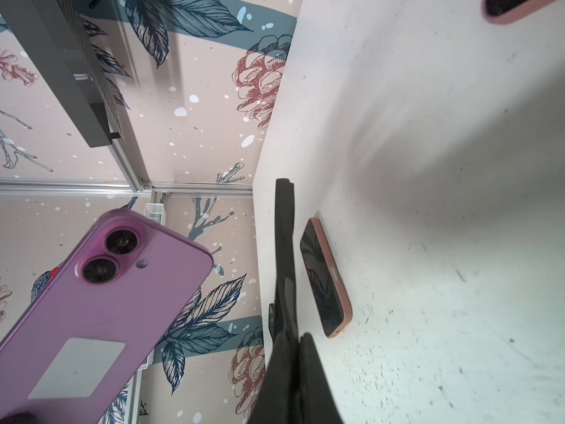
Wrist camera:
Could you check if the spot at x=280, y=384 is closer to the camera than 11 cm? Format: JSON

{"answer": true}

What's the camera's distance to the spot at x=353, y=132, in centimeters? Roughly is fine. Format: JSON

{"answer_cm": 27}

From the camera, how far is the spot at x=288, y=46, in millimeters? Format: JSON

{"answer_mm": 508}

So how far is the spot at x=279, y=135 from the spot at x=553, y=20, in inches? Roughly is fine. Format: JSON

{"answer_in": 19}

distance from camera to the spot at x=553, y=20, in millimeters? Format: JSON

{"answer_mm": 106}

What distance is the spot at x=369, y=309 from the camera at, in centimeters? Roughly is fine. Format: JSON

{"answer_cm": 25}

